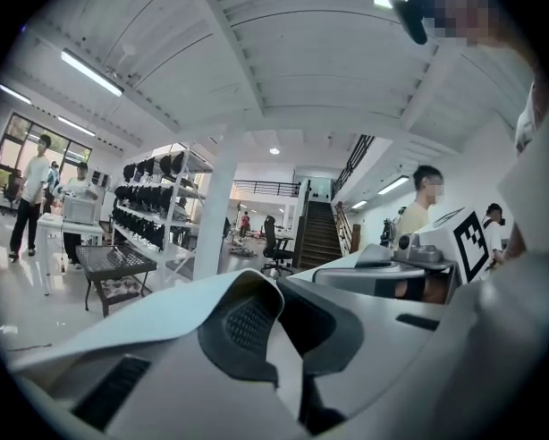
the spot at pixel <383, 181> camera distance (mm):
2983
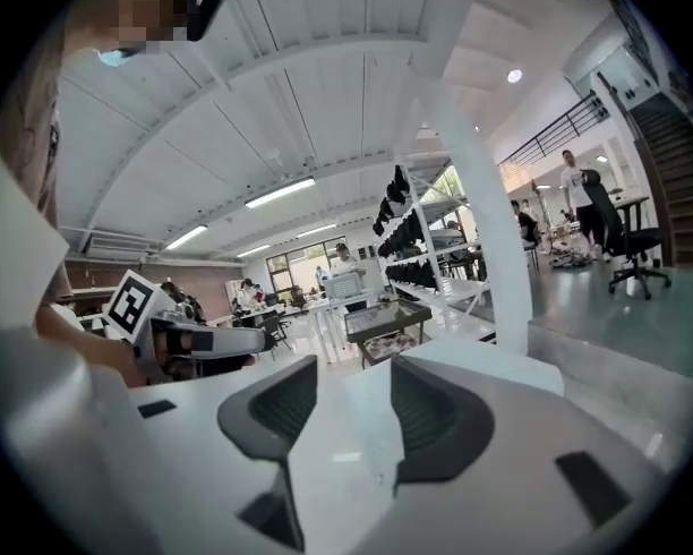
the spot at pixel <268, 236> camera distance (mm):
4487
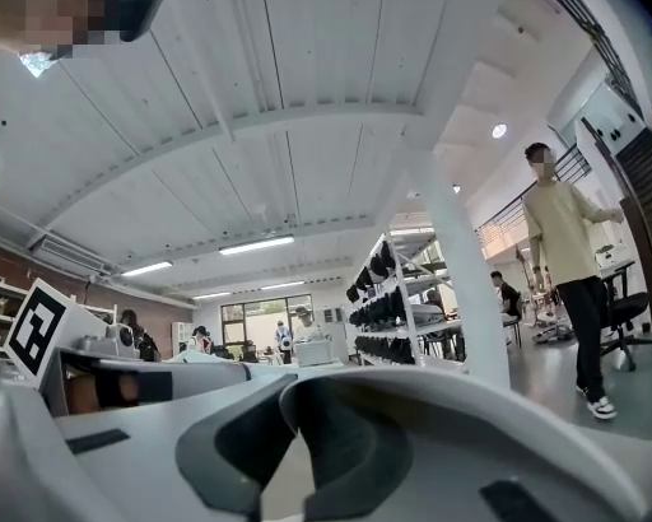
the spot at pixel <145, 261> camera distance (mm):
2995
